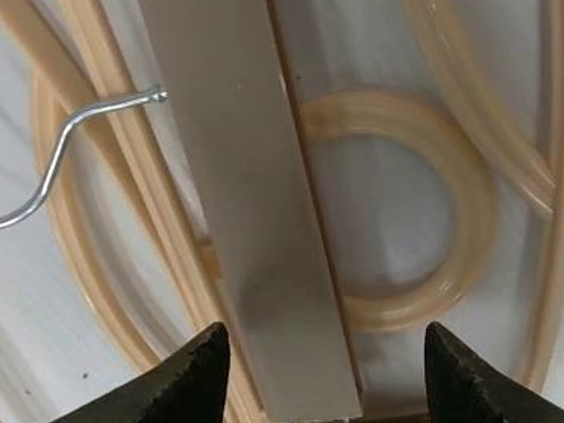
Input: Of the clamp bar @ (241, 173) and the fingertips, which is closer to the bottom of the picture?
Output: the fingertips
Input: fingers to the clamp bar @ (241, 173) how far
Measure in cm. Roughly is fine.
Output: 4 centimeters
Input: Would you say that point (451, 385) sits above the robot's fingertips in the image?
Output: no
